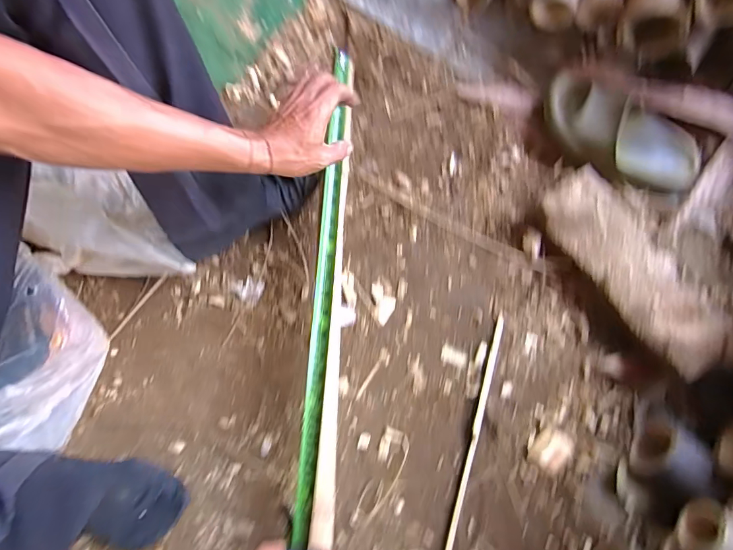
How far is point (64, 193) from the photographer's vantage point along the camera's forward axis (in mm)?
518

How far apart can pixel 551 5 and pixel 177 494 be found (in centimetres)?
81.6

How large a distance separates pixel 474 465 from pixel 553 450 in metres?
0.107

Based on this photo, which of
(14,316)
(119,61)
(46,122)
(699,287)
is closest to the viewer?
(46,122)

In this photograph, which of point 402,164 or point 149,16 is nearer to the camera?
point 149,16

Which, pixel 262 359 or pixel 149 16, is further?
pixel 262 359

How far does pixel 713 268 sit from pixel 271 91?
711 mm

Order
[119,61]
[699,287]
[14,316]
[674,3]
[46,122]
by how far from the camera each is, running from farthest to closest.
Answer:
[699,287], [674,3], [14,316], [119,61], [46,122]

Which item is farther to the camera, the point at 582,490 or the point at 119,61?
the point at 582,490

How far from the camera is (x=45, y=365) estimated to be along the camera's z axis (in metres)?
0.455

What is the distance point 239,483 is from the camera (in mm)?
522

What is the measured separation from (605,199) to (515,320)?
0.696ft

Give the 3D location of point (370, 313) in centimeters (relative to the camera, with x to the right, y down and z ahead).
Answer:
(0.6, 5.5, 57.7)

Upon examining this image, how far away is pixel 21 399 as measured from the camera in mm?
455

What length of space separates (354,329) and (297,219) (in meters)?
0.182

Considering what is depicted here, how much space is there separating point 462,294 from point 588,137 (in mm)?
294

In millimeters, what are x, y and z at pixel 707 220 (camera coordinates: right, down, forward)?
(489, -78, 574)

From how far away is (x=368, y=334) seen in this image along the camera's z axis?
0.571m

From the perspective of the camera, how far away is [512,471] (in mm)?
532

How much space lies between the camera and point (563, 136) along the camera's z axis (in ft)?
1.959

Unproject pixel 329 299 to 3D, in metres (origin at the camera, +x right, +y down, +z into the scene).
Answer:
(-0.047, 0.032, 0.516)

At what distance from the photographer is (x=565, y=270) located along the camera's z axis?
57.6 cm

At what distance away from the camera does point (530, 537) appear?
0.515 m
